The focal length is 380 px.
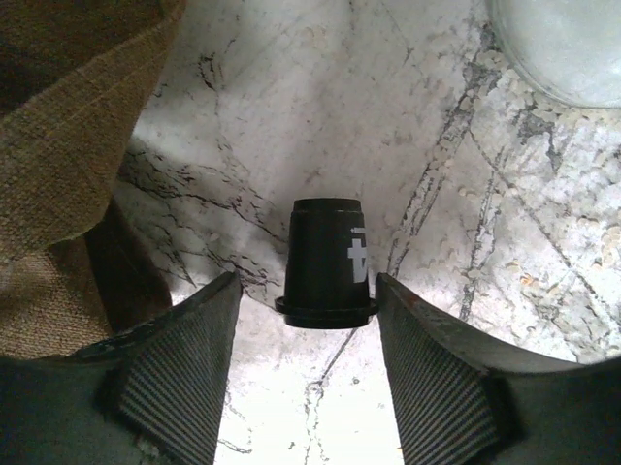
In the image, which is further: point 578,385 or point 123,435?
point 123,435

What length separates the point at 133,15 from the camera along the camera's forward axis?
0.12 metres

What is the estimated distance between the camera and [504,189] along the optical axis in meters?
0.14

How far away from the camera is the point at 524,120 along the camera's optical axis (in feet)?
0.46

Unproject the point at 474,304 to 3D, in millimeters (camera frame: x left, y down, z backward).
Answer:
(-67, 29, -153)

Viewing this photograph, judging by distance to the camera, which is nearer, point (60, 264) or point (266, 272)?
point (60, 264)

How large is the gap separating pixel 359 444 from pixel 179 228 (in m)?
0.12

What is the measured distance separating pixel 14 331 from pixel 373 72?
14.2 centimetres

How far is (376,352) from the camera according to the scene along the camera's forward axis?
15.7cm

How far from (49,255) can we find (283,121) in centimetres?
8.8

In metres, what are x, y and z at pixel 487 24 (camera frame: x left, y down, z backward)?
(-0.064, -0.075, -0.135)

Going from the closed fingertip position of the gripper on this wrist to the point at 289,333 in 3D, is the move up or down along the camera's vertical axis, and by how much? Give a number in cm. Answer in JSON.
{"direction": "down", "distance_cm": 2.3}

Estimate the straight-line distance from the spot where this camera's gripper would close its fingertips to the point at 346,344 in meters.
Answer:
0.04

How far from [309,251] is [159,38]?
7.6 centimetres

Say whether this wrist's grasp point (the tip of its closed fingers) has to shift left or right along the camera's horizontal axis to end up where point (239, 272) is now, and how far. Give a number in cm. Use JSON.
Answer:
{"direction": "left", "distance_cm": 2.2}

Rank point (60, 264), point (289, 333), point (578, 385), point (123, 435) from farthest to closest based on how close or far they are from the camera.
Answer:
point (289, 333) → point (60, 264) → point (123, 435) → point (578, 385)

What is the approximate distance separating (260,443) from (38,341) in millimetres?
102

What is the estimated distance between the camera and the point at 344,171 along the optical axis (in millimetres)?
145

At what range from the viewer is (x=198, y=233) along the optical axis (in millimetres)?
150

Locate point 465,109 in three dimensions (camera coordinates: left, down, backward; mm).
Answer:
(-57, -46, -140)

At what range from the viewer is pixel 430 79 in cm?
13.8

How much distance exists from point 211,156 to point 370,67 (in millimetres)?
68

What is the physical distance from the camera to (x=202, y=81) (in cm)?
14.0

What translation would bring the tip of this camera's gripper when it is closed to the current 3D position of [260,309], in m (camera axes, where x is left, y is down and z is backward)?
(0.014, 0.013, -0.005)

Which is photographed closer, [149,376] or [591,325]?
[149,376]

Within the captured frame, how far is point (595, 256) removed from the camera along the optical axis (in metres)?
0.15

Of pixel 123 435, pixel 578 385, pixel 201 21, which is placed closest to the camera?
pixel 578 385
